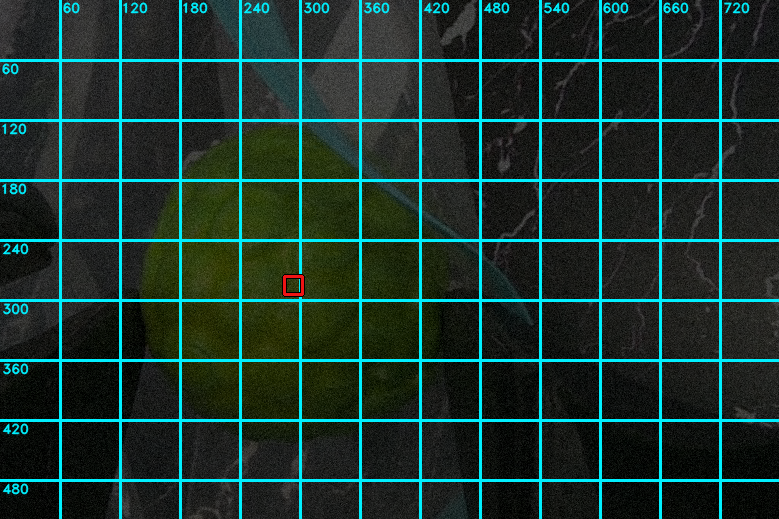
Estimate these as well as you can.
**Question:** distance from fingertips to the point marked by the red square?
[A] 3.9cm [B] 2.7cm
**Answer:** B

